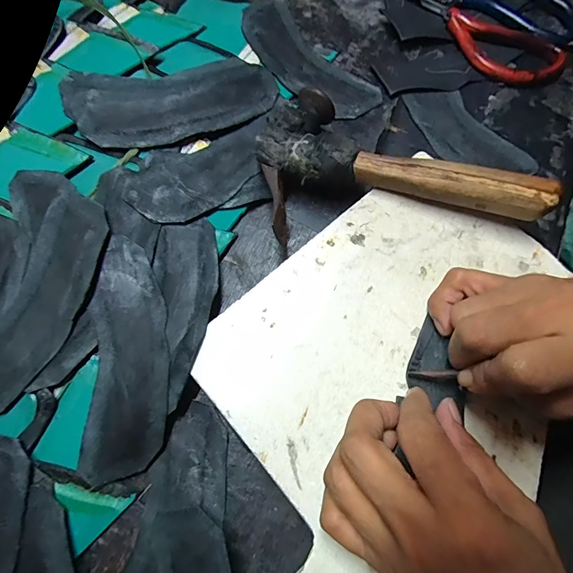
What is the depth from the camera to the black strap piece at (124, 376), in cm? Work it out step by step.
Edge pixels: (118, 234), (100, 487)
Real size across the view ≈ 16.0 cm
Apparent size = √((118 - 100)² + (487 - 234)²) = 254 px
Focal length ≈ 380 px
Distance = focal length · real size / apparent size = 380 · 16.0 / 254 = 23.9 cm
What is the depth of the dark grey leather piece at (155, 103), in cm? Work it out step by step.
Edge pixels: (66, 114), (278, 95)
Real size across the view ≈ 16.4 cm
Apparent size = √((278 - 66)² + (114 - 95)²) = 213 px
Distance = focal length · real size / apparent size = 380 · 16.4 / 213 = 29.3 cm
